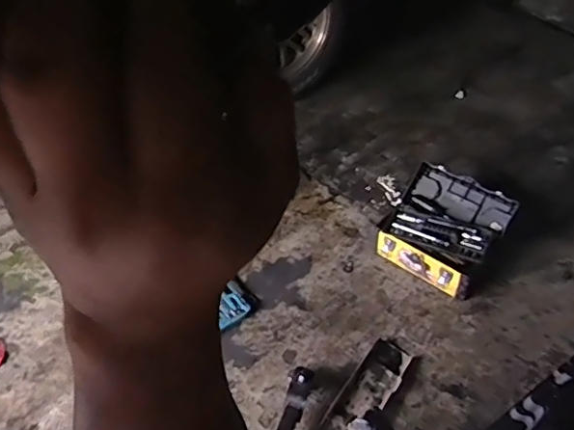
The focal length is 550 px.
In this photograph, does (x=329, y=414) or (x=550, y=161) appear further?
(x=550, y=161)

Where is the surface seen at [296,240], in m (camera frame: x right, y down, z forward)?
(0.034, 0.091, 1.965)

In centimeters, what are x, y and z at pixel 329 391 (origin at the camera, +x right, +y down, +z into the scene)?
(11.7, 49.1, 153.5)

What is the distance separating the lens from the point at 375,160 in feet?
7.462

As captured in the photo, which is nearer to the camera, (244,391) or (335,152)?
(244,391)

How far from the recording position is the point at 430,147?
2278 millimetres

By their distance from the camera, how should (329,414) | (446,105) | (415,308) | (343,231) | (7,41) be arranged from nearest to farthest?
(7,41) < (329,414) < (415,308) < (343,231) < (446,105)

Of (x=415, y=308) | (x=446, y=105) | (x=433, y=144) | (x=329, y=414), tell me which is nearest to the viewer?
(x=329, y=414)

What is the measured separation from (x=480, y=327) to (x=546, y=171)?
2.715 feet

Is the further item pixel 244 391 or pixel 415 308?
pixel 415 308

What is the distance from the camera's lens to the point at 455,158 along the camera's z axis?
225.0 cm

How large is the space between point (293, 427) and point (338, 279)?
0.564 m

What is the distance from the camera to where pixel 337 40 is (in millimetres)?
2523

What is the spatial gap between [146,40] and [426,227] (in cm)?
173.5

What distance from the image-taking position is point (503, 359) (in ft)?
5.246

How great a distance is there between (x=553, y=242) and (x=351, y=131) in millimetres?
896

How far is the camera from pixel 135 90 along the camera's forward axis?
14.2cm

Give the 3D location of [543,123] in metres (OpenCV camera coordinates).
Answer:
(1.077, -0.383, 2.326)

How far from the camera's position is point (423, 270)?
1766 mm

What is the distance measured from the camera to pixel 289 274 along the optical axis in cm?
187.4

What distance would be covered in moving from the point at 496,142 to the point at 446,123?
11.86 inches

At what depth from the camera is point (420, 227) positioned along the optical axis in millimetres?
1816

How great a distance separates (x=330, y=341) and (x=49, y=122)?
1.614 metres
